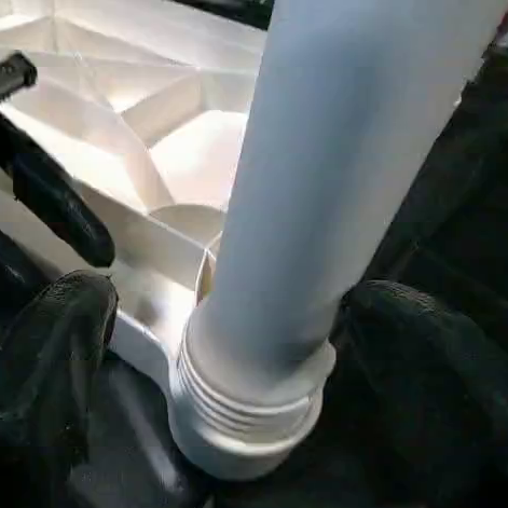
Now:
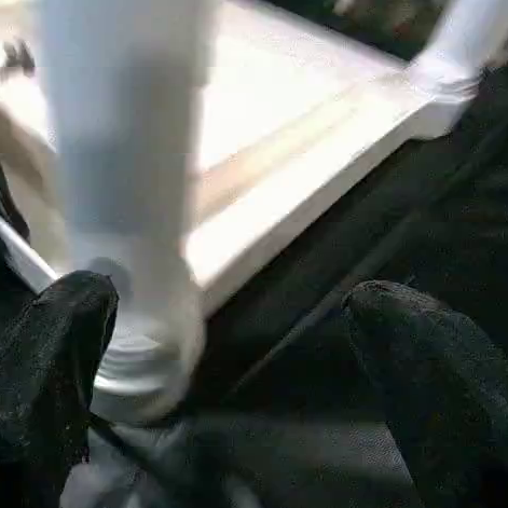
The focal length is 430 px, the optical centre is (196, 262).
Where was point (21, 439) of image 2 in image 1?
on the gripper
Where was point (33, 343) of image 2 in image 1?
on the gripper
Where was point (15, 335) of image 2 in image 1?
on the gripper
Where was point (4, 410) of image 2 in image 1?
on the gripper
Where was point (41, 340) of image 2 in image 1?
on the gripper
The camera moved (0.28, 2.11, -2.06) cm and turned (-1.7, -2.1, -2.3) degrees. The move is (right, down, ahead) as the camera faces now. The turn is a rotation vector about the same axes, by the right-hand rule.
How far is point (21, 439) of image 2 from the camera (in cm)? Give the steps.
Same point in image 1: it moves with the camera, so can't triangulate
Depth ≈ 5.9 cm
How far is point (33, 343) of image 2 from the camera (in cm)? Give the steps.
Same point in image 1: it moves with the camera, so can't triangulate
Depth ≈ 7.3 cm
